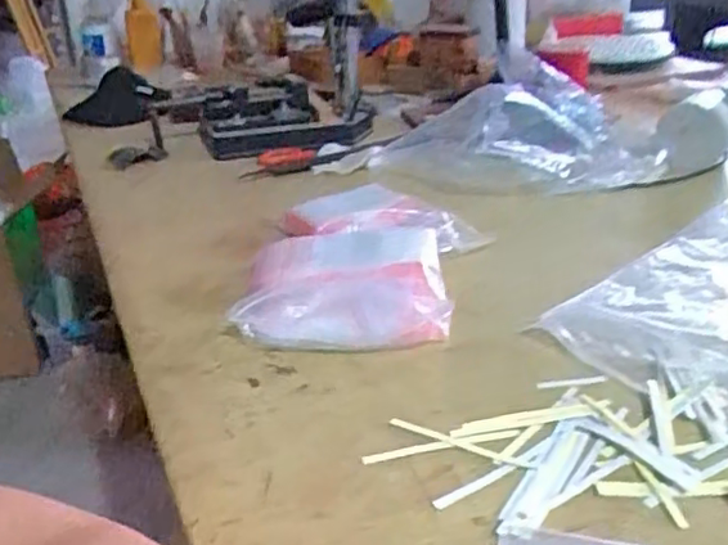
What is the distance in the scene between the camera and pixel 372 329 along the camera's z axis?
22.35 inches

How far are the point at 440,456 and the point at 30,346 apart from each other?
66.52 inches

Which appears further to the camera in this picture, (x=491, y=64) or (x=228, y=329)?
(x=491, y=64)

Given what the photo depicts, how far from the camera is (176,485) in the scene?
45.3cm

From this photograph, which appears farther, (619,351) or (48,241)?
(48,241)

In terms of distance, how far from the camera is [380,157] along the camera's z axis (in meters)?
0.92

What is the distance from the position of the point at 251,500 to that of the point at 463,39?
3.098 feet

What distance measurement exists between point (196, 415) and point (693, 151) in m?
0.66

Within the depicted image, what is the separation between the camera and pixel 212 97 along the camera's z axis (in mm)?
996

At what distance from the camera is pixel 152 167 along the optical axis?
1.08 metres

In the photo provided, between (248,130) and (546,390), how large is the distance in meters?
0.62

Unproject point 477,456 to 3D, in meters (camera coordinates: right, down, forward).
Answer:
(0.067, 0.108, 0.452)

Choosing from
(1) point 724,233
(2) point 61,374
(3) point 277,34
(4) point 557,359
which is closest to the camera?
(4) point 557,359

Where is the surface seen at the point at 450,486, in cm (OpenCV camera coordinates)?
(4.9, 12.0, 43.1)

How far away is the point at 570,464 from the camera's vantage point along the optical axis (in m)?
0.44

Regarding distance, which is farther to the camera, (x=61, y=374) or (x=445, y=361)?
(x=61, y=374)

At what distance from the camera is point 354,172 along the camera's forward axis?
0.91 m

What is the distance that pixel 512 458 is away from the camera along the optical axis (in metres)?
0.45

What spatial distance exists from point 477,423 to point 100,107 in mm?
905

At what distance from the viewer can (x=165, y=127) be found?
1.08 meters

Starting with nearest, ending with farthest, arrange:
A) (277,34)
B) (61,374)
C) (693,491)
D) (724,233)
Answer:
(693,491) → (724,233) → (277,34) → (61,374)

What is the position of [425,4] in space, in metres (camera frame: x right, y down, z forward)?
(0.163, -0.714, 2.051)

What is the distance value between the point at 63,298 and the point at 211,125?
1005 mm
